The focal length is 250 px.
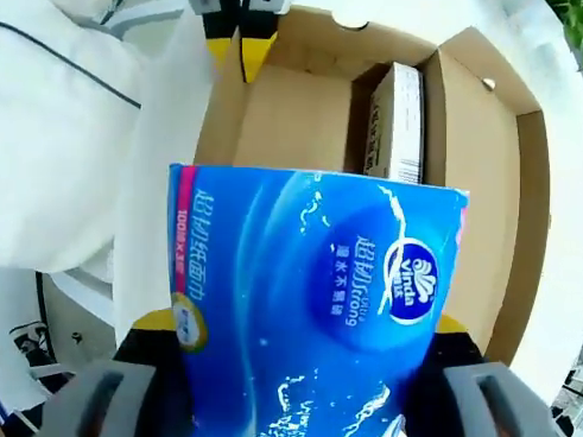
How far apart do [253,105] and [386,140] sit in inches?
5.07

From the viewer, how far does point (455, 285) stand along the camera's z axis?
147 mm

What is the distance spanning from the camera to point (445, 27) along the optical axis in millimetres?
120

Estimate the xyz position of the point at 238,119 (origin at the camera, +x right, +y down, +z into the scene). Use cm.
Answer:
(-4.7, -8.6, 20.2)

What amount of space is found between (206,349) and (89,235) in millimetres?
273

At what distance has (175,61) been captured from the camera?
21.9 centimetres

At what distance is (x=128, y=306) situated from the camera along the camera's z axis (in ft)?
0.709

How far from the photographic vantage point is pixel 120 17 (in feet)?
0.906

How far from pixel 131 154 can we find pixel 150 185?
0.143 ft

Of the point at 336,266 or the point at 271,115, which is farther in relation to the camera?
the point at 271,115

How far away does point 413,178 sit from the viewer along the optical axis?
16.2 cm

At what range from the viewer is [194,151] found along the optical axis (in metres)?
0.222

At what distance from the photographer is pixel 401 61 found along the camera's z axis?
0.551 feet

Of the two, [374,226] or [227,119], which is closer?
[374,226]

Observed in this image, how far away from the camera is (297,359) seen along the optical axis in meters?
0.058

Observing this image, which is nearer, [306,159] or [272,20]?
[272,20]

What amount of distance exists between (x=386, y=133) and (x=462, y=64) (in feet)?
0.342

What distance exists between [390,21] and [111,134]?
0.296 metres

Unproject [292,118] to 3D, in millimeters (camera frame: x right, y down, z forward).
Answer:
(1, -95, 224)

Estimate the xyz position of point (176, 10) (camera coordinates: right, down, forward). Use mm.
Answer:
(-202, -357, 285)

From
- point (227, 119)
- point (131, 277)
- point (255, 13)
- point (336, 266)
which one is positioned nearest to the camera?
point (336, 266)

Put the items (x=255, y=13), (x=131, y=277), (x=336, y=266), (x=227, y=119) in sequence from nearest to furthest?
(x=336, y=266), (x=255, y=13), (x=227, y=119), (x=131, y=277)

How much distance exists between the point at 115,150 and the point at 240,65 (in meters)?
0.176
